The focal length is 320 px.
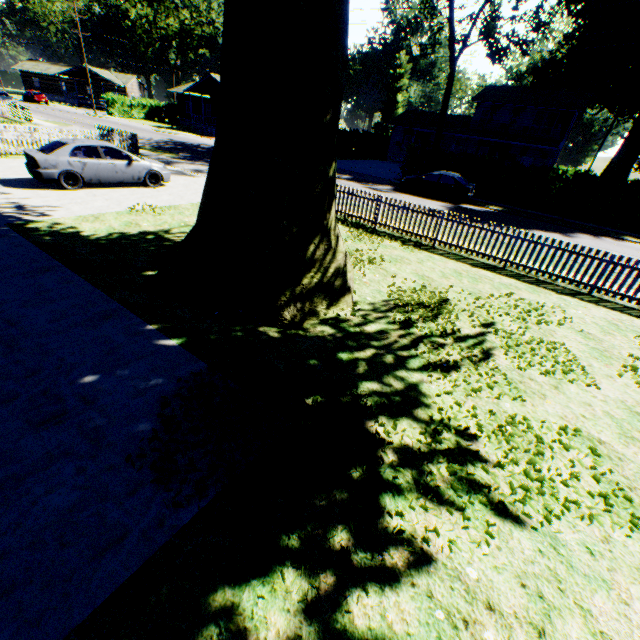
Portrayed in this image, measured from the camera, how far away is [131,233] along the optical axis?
920 centimetres

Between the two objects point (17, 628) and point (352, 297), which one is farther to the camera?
point (352, 297)

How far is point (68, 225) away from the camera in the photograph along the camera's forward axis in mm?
9086

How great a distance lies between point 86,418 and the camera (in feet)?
12.7

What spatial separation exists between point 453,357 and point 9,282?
8.64 meters

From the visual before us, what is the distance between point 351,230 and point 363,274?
437cm

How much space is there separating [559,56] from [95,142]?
8107cm

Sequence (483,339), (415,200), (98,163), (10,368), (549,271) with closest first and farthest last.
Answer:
(10,368), (483,339), (549,271), (98,163), (415,200)

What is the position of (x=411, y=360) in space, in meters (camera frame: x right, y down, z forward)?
(1.65, 0.73, 5.76)

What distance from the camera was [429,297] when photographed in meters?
8.05

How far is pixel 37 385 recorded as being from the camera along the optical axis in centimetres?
420

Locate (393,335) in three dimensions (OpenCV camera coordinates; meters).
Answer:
(1.47, 0.31, 6.39)

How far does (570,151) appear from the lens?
79938mm

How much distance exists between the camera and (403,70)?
58812mm

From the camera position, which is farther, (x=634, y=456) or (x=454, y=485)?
(x=634, y=456)

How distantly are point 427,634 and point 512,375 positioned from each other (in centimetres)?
439

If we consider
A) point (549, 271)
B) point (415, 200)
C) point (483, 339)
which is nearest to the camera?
point (483, 339)

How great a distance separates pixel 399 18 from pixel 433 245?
9540 centimetres

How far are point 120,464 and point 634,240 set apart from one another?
25377 mm

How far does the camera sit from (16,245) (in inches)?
299

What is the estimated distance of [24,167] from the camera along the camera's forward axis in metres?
14.2

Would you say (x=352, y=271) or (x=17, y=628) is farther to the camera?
(x=352, y=271)

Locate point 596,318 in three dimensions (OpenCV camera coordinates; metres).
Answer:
(7.27, -0.04, 8.41)
